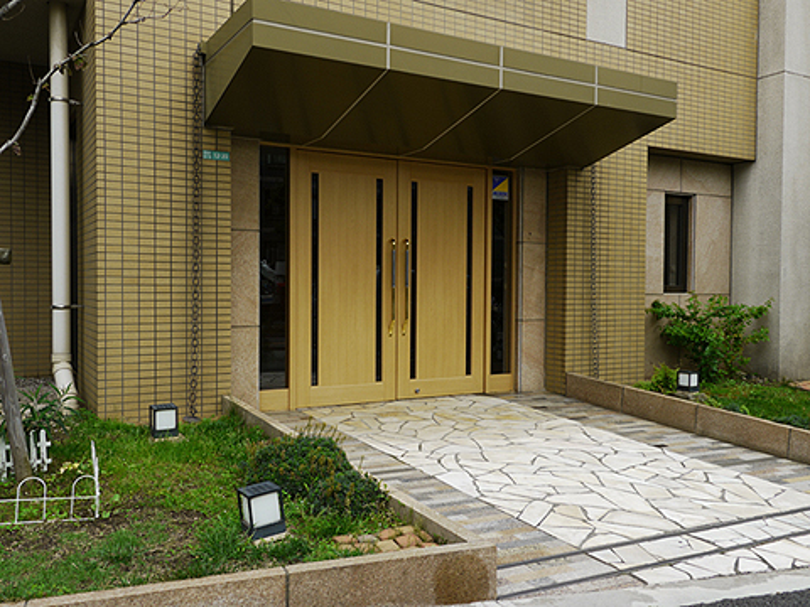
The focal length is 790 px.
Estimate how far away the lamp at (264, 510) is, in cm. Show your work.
Edges: (257, 483), (266, 537)
Physical size ≈ 23.8 cm
Apparent size = √((266 - 257)² + (537 - 483)²) = 55 px
Depth = focal length · physical size / apparent size = 790 · 23.8 / 55 = 341.9 cm
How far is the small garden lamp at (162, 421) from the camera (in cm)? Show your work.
Edges: (164, 403), (164, 437)
Physical size ≈ 22.0 cm
Apparent size = 437 - 403 = 34 px
Depth = focal length · physical size / apparent size = 790 · 22.0 / 34 = 511.2 cm
